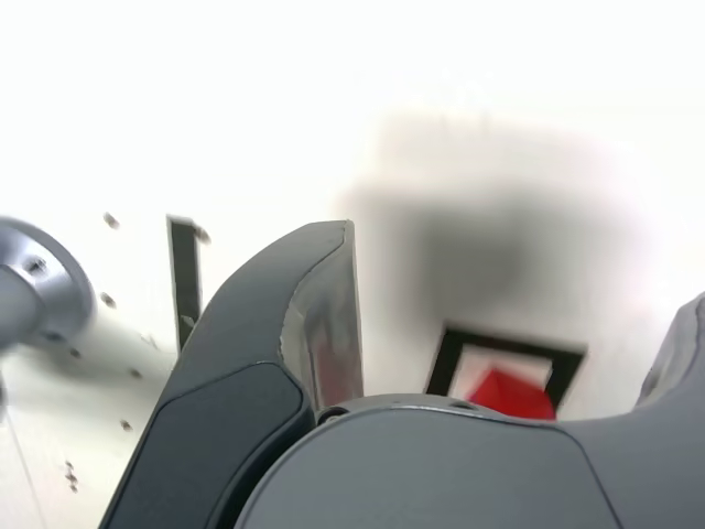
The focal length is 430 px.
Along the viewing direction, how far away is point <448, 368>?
roughly 12.1in
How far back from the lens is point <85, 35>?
roughly 9.2in
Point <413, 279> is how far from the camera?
roughly 10.9in
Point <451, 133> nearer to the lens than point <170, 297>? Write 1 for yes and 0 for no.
1
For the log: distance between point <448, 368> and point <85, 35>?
roughly 12.0in
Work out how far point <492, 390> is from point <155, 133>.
roughly 10.7in
